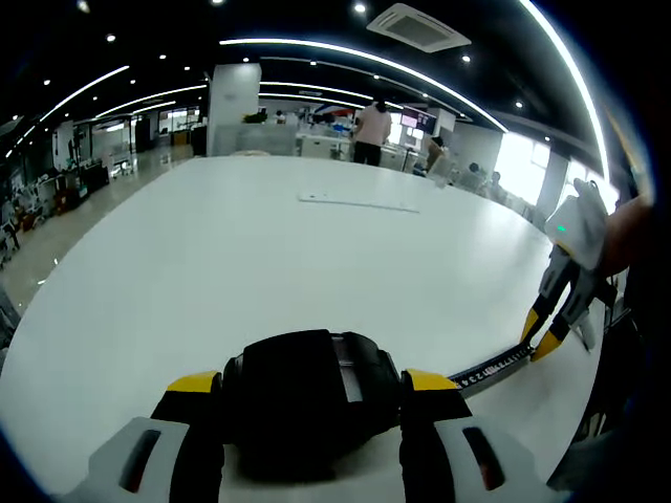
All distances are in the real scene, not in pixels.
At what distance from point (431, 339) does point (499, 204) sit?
5.062 feet

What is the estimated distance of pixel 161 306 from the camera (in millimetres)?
174

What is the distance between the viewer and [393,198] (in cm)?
56.2

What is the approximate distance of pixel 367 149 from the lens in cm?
269.5

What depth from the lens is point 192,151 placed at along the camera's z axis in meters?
4.366

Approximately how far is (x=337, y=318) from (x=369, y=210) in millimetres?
311

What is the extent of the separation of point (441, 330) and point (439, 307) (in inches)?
1.44

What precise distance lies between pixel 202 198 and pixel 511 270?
66.1 centimetres

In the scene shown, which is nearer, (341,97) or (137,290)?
(137,290)

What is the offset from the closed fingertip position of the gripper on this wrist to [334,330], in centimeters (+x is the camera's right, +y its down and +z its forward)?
(0.8, -0.3, 7.3)

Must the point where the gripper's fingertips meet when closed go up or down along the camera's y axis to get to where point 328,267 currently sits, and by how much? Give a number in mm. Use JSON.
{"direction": "up", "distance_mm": 57}

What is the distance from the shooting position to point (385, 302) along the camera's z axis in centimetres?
22.8

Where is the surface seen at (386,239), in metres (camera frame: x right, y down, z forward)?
(0.103, -0.044, 0.349)

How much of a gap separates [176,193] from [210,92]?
5.615 m

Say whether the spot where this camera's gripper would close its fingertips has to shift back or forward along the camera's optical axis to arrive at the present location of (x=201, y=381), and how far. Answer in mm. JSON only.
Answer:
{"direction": "back", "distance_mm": 38}

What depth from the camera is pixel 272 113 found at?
4.876 m

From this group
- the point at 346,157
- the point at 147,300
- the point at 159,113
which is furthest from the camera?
the point at 159,113

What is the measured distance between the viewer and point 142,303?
6.70 inches

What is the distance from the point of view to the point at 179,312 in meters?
0.174

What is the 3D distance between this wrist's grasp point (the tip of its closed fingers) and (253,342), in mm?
78

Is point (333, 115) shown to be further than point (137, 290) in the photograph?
Yes

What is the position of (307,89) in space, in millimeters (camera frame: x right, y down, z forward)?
(-402, -4922, 4779)

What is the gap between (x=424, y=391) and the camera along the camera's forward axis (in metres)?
0.078

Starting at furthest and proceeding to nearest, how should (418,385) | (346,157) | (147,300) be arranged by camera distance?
(346,157)
(147,300)
(418,385)

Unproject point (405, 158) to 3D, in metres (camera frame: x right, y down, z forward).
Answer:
(1.283, -1.669, 3.004)

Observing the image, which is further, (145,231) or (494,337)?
(145,231)

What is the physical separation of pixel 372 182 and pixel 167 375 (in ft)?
2.355
